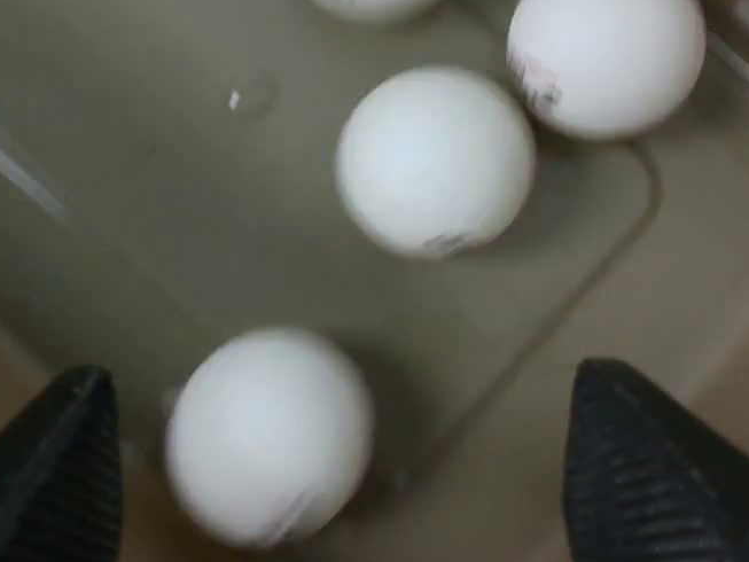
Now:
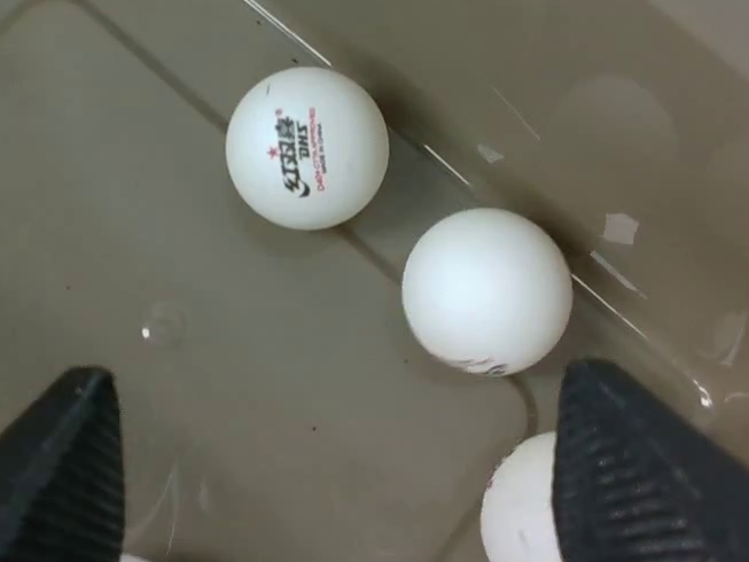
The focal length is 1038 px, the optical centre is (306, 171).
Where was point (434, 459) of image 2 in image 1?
[541, 232]
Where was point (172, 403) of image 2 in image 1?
[258, 170]
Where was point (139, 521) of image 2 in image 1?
[225, 288]
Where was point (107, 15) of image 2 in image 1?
out of view
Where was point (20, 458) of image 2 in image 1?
on the gripper
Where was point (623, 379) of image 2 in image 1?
on the gripper
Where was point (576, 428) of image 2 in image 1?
on the gripper
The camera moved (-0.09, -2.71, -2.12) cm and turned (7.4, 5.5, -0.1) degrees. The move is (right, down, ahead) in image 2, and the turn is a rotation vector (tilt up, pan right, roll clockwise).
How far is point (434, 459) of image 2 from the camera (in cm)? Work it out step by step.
In image 1: (541, 232)
Lens distortion: small
Without the rotation = (541, 232) rotated by (-7.4, -5.5, 0.1) degrees = (441, 367)
Disparity in y = 367 - 459 = -92 px
Pixels from centre = 367 - 171 = 196 px
Depth = (focal length * move down - pixels from centre * move ahead) / disparity = (1038 * (-2.71) - 196 * (-2.12)) / (-92) = (-2812.98 - (-415.52)) / (-92) = -2397.46 / (-92) = 26.1 cm
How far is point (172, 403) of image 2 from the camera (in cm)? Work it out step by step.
In image 1: (258, 170)
Lens distortion: small
Without the rotation = (258, 170) rotated by (-7.4, -5.5, 0.1) degrees = (156, 305)
Disparity in y = 305 - 403 = -98 px
Pixels from centre = 305 - 171 = 134 px
Depth = (focal length * move down - pixels from centre * move ahead) / disparity = (1038 * (-2.71) - 134 * (-2.12)) / (-98) = (-2812.98 - (-284.08)) / (-98) = -2528.9 / (-98) = 25.8 cm
